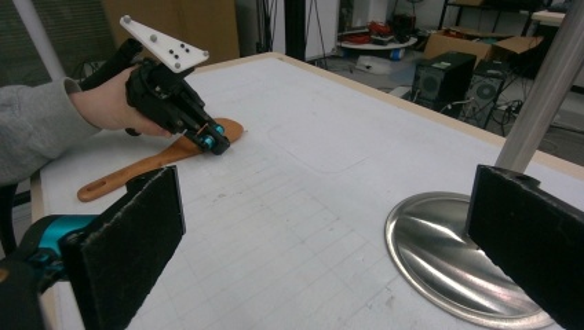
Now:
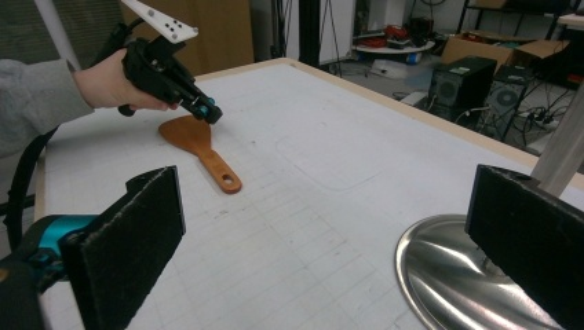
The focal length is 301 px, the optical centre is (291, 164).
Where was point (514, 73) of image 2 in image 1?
[492, 68]
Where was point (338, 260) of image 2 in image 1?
[332, 235]
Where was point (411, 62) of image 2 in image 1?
[394, 58]
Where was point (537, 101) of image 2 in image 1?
[514, 94]
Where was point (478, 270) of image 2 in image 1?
[459, 238]
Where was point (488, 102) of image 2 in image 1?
[468, 95]
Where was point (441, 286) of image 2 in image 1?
[426, 255]
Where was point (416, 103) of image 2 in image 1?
[401, 96]
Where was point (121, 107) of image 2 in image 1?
moved
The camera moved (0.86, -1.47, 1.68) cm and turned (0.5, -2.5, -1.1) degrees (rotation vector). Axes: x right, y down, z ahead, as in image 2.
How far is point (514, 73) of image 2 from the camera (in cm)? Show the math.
Same point in image 1: (492, 68)
Lens distortion: small
Corrected for the turn = (492, 68) rotated by (-0.5, 2.5, 1.1) degrees = (513, 72)
Parallax in x = 513 − 514 = -1 px, too small to triangulate
Estimated depth ≈ 151.5 cm
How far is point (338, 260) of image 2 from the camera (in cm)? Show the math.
Same point in image 1: (332, 235)
Lens distortion: small
Corrected for the turn = (332, 235) rotated by (-0.5, 2.5, 1.1) degrees = (344, 239)
Parallax in y = 239 − 260 = -21 px
Pixels from centre = 239 − 164 = 75 px
Depth = (focal length × move down − pixels from centre × move ahead) ÷ parallax = (301 × (-1.47) − 75 × 1.68) ÷ (-21) = (-442.47 − 126) ÷ (-21) = -568.47 ÷ (-21) = 27.1 cm
